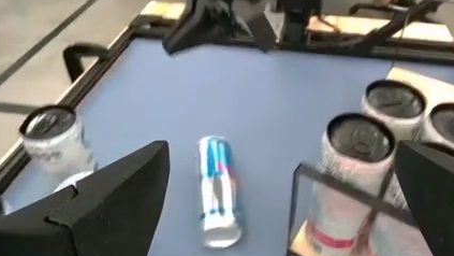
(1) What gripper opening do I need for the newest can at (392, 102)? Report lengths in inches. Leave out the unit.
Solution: 2.0
